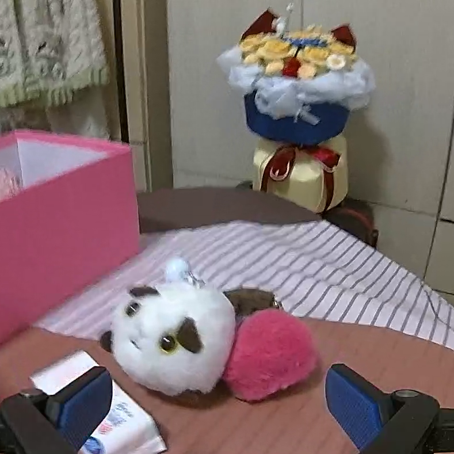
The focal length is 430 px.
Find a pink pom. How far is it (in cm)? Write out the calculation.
Location: (270, 357)
Opposite edges: (223, 372), (310, 333)
Size in pixels = sqrt((310 - 223)**2 + (372 - 333)**2) = 95 px
Real size ~ 5.7 cm
Depth = focal length * real size / size in pixels = 430 * 5.7 / 95 = 25.8 cm
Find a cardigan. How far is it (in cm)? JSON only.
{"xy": [11, 31], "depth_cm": 88.9}
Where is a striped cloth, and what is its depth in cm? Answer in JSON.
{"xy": [304, 267], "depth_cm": 40.9}
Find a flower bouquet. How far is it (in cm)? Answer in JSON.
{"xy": [298, 89], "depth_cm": 64.1}
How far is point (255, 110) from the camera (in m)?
0.711
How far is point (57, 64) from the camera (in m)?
1.048
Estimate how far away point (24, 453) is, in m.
0.070
